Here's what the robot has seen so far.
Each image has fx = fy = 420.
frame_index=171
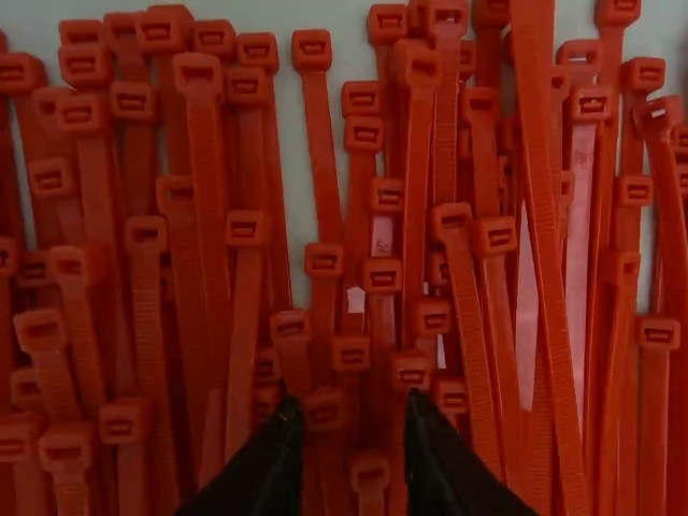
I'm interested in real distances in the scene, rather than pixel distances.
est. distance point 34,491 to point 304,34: 11.9 cm.
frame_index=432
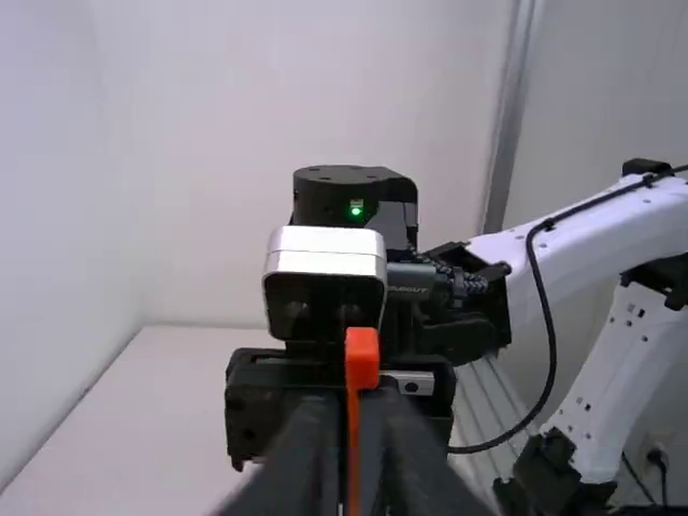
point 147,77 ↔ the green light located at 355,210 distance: 76.5 cm.
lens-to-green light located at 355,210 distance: 22.7 cm.
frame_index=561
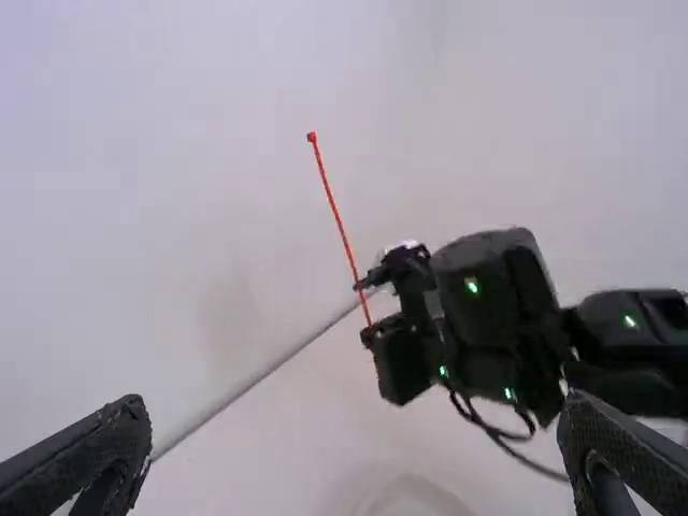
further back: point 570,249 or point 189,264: Point 570,249.
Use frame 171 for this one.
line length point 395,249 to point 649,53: 8.7 cm.
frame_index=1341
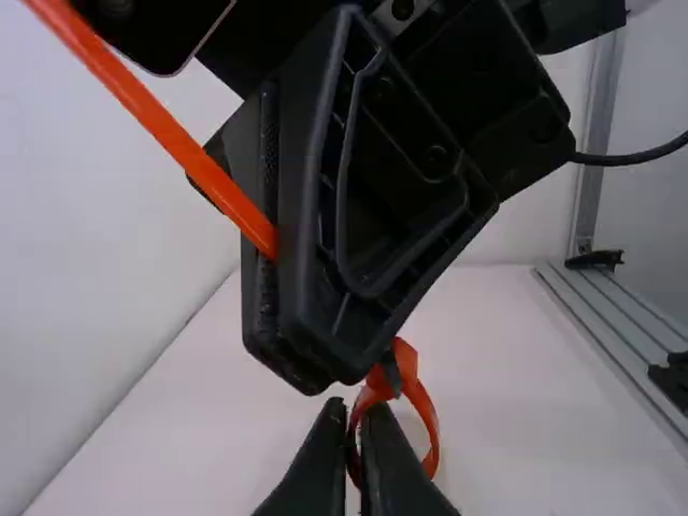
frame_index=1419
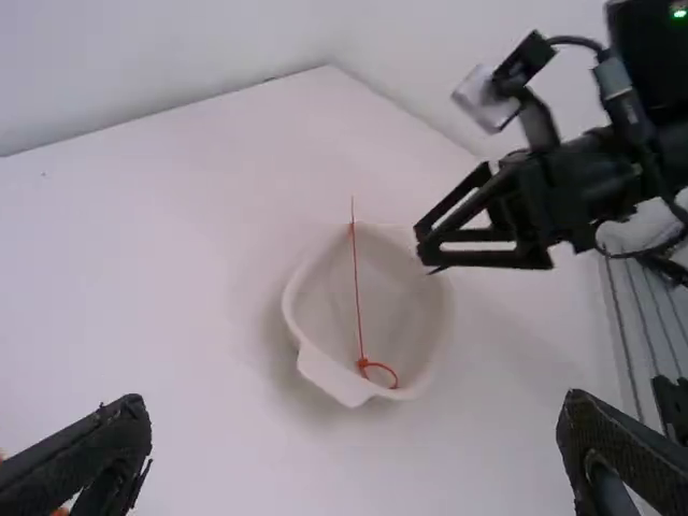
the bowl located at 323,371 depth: 30.2 cm.
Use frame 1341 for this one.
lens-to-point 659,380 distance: 49.0 cm.
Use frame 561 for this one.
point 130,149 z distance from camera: 42.2 cm.
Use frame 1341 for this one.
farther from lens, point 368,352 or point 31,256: Point 31,256.
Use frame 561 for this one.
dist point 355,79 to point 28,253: 52.3 cm.
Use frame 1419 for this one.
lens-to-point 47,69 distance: 37.8 cm.
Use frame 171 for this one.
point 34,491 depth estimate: 9.0 cm.
